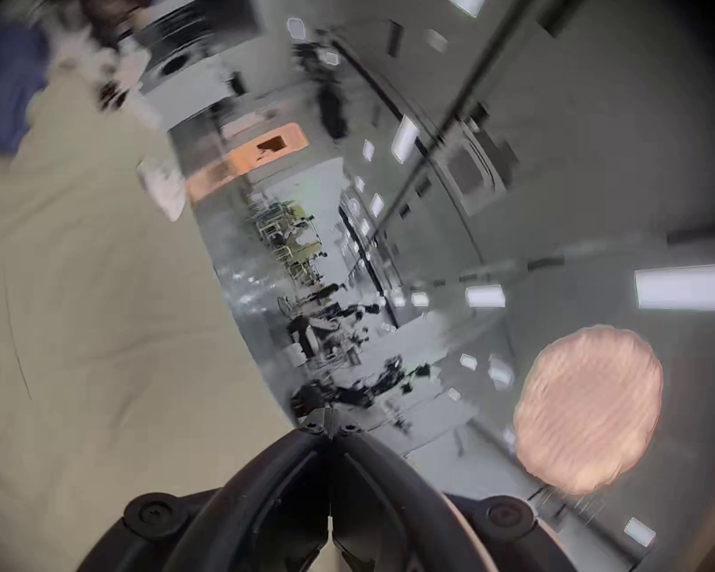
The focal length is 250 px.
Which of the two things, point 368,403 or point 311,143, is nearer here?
point 368,403

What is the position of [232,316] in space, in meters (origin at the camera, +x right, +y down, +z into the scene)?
(-0.456, 0.110, 0.843)

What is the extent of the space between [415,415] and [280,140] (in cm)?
722.9

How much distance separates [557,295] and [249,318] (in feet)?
17.222

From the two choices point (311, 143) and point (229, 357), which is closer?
point (229, 357)

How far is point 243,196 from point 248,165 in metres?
1.370

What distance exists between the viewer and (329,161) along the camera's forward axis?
6583 millimetres

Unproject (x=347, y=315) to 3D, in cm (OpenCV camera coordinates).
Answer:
(-16.4, 46.9, 408.2)

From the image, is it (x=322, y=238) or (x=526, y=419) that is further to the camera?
(x=322, y=238)

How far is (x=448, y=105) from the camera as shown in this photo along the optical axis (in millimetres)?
3590

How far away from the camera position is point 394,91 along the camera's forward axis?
14.737 ft

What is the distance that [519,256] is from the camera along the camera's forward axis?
4.530 metres

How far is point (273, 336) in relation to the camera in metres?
3.039

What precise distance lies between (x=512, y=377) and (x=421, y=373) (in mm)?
5402

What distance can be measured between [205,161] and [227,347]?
4108 millimetres

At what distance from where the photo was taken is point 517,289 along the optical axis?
5.099 meters

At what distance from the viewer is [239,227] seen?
155.73 inches

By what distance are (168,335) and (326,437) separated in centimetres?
52.1

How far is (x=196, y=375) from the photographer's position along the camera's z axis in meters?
0.463

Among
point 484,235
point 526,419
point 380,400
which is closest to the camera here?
point 526,419

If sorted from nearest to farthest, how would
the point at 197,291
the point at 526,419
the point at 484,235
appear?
1. the point at 197,291
2. the point at 526,419
3. the point at 484,235

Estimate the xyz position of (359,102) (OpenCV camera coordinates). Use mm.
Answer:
(163, -5181, 5992)

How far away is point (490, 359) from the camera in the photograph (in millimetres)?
6761
